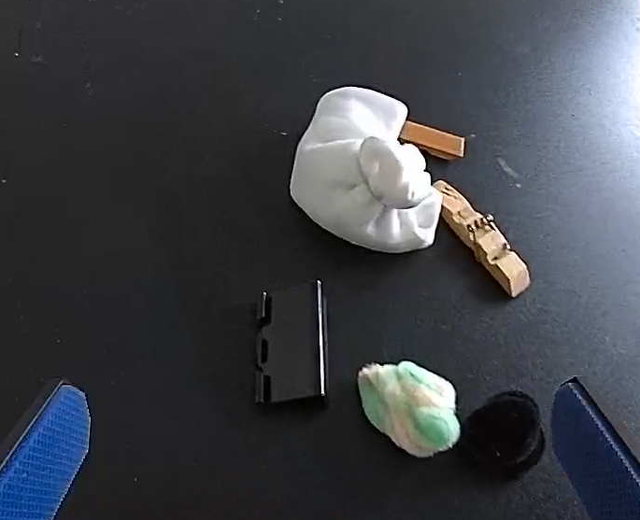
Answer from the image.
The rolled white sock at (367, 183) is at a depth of 201 millimeters.
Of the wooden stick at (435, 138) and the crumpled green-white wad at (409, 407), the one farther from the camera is the wooden stick.
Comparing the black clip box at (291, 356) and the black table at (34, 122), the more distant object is the black table.
